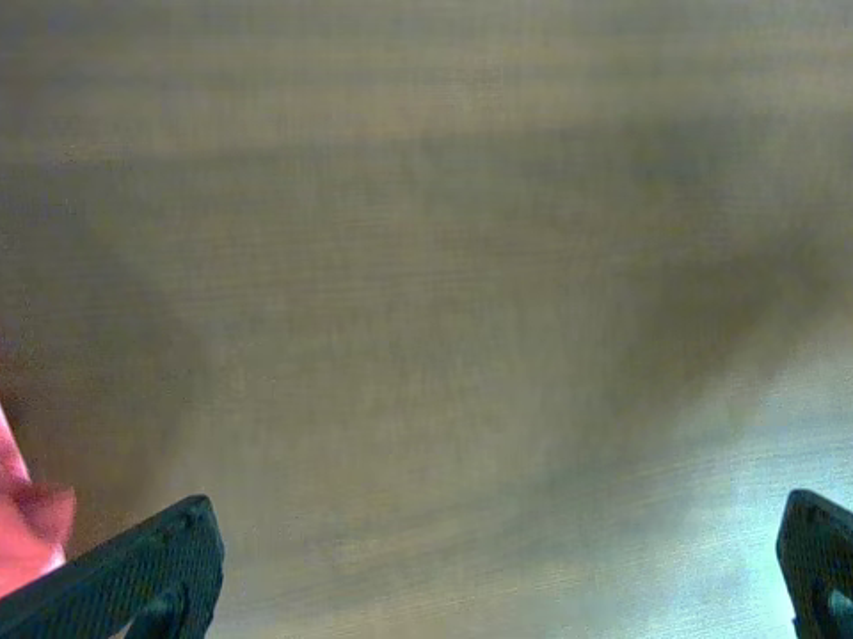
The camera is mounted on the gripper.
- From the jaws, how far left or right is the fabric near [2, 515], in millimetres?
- The arm's lateral step to align the jaws with the fabric near [2, 515] is 198 mm left.
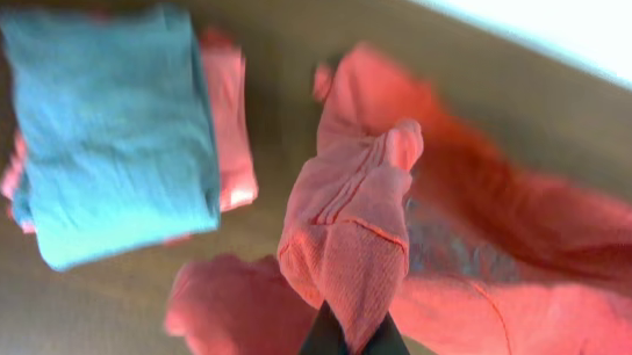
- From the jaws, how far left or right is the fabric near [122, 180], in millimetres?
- The arm's lateral step to align the jaws with the fabric near [122, 180] is 204 mm left.
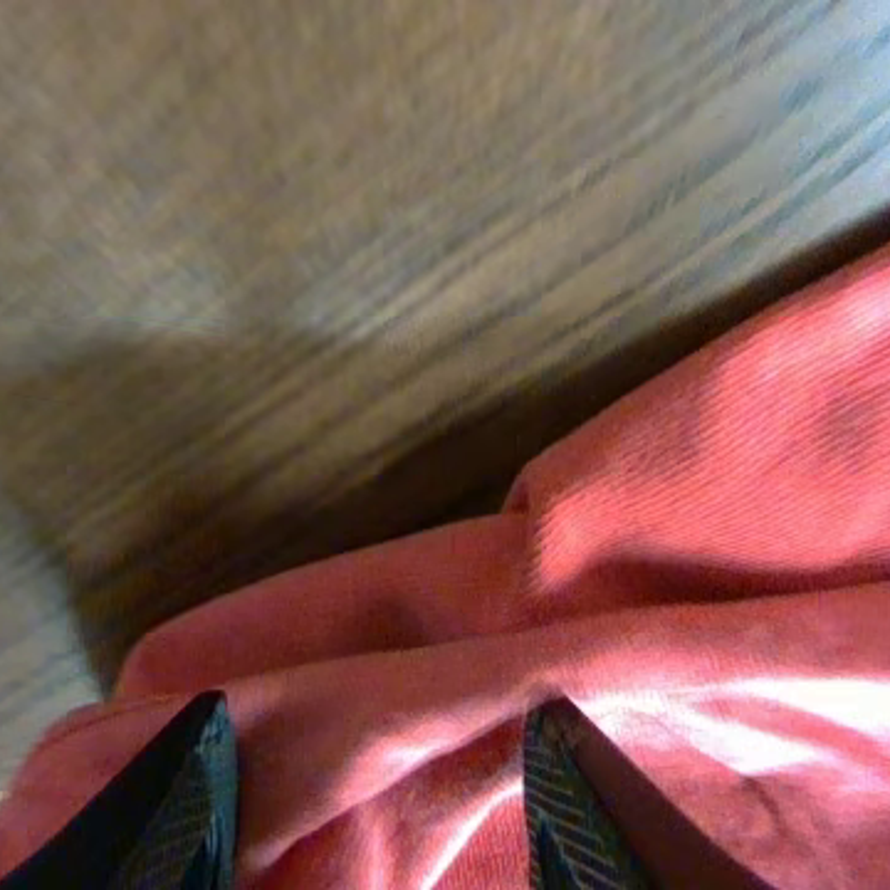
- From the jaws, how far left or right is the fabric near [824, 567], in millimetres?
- The arm's lateral step to align the jaws with the fabric near [824, 567] is 52 mm right.
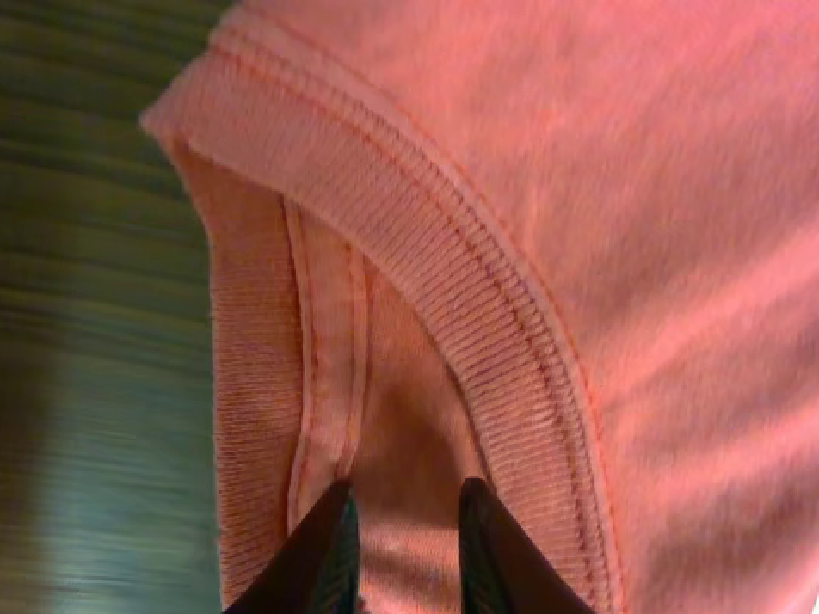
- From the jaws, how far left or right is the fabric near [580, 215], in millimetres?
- The arm's lateral step to align the jaws with the fabric near [580, 215] is 31 mm right.
